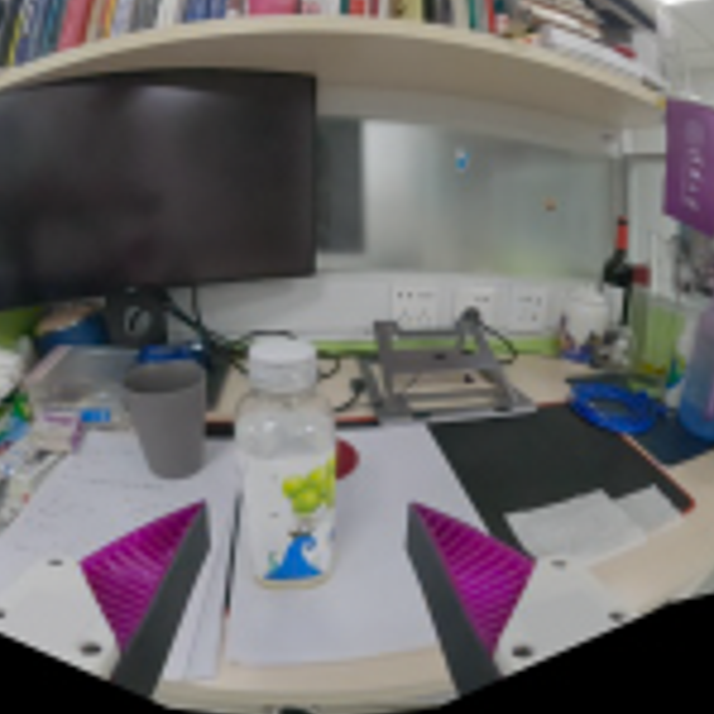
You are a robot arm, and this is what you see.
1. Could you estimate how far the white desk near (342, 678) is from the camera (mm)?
205 mm
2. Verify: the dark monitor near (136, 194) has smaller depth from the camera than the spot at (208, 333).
Yep
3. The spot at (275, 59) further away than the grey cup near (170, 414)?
Yep
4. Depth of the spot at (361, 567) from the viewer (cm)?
30.1 cm
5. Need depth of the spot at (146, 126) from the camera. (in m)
0.453 m
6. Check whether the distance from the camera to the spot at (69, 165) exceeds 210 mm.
Yep
